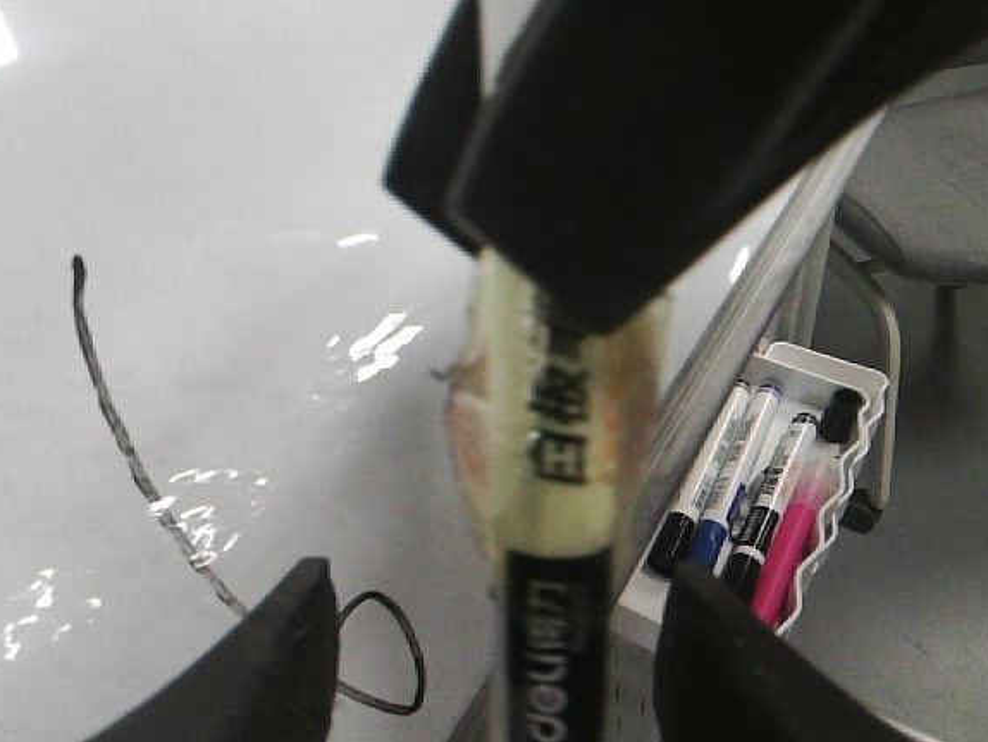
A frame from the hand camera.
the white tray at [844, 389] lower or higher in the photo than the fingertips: higher
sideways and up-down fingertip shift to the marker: right: 0.006 m, up: 0.018 m
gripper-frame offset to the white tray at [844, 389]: right: 0.212 m, down: 0.113 m, forward: 0.376 m
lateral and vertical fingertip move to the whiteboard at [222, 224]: left: 0.063 m, up: 0.035 m
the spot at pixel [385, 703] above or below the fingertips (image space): below
